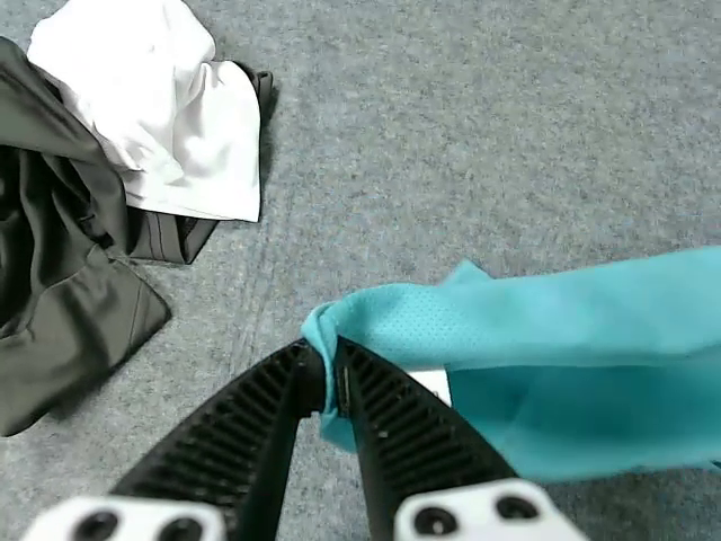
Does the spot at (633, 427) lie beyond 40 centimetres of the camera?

nope

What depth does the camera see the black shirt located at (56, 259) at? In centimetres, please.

32.1 centimetres

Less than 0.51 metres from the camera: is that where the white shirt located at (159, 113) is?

yep

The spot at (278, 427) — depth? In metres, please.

0.102 metres

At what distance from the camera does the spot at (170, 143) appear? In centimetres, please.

32.3 centimetres

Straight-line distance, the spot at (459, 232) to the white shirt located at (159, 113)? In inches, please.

7.9 inches

